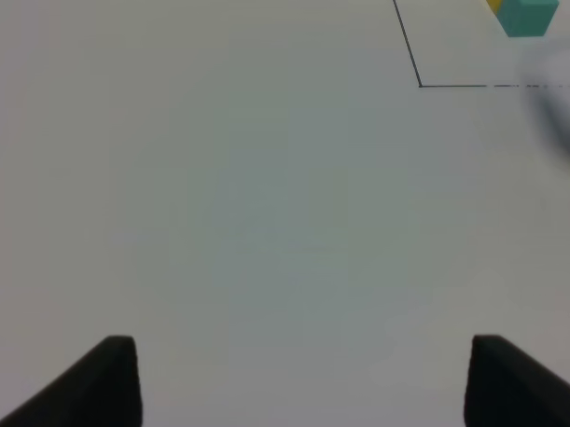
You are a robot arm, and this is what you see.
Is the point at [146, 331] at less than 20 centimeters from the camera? no
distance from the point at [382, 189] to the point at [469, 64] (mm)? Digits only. 170
